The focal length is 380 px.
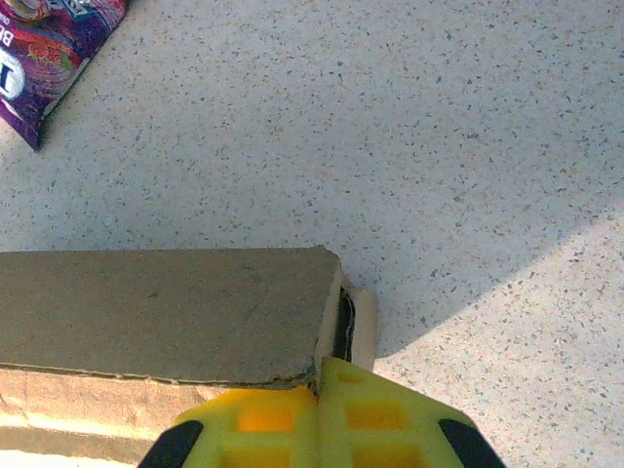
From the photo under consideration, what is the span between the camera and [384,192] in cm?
26.5

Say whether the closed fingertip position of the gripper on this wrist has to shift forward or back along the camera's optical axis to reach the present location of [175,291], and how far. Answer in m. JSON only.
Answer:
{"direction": "forward", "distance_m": 0.024}

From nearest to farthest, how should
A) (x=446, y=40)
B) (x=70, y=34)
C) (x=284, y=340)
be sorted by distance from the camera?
(x=284, y=340) < (x=446, y=40) < (x=70, y=34)

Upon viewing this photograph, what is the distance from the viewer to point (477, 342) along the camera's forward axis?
0.805 ft

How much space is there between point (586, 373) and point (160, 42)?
15.34 inches

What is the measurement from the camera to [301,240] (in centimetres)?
27.3

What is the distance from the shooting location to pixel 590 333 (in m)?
0.23

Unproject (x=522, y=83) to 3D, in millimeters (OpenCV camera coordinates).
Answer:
(140, -104, 254)

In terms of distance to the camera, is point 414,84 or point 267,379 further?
point 414,84

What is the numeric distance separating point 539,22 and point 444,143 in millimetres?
103

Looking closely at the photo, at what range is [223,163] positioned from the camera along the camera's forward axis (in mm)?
290

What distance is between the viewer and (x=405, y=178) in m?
0.26

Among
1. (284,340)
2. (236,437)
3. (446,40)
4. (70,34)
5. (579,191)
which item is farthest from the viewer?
(70,34)

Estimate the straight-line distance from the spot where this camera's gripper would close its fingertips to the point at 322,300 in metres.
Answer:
0.02

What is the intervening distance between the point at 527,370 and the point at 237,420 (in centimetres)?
23.2

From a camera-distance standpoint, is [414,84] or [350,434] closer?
[350,434]

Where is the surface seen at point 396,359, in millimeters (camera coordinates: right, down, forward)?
(55, 81, 254)

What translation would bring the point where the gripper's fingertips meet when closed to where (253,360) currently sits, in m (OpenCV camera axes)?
(-0.015, -0.008, -0.010)

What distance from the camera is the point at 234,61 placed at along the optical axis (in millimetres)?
296

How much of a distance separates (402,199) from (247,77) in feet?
0.50

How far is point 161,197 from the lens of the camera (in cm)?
29.8

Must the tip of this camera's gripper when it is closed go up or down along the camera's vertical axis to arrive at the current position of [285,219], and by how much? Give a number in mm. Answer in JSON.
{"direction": "up", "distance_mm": 48}

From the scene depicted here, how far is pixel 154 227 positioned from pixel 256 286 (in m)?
0.21

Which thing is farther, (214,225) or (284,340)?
(214,225)

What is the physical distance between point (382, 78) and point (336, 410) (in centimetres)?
25.5

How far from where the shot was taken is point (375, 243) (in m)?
0.26

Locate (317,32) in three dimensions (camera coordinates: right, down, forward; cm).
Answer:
(0.3, -15.4, 28.5)
